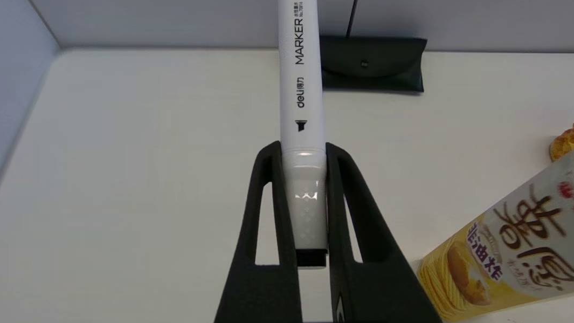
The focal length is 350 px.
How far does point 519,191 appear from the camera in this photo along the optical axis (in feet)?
0.67

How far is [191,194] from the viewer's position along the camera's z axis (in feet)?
1.26

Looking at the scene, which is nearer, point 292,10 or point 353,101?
point 292,10

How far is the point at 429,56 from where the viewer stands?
50.8 cm

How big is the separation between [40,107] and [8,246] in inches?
7.38

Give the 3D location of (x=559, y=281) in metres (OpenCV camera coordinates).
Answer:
(0.146, 0.065, 0.186)

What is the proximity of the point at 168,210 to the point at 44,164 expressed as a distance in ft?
0.54

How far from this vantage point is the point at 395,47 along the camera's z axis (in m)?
0.46

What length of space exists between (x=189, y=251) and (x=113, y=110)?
0.22 meters

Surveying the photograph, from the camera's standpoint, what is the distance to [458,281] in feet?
0.90

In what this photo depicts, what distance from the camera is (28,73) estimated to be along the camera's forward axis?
43.7cm

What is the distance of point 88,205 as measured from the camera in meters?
0.37

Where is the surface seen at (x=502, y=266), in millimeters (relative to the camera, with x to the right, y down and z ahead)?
(136, 67, 220)

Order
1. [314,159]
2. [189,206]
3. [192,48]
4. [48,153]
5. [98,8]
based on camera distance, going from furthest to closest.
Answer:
[192,48] → [98,8] → [48,153] → [189,206] → [314,159]

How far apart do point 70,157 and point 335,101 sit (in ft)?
1.09

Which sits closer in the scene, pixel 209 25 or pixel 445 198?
pixel 445 198

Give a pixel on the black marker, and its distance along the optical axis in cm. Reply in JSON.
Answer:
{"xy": [298, 74], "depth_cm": 12.2}

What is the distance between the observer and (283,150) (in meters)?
0.12
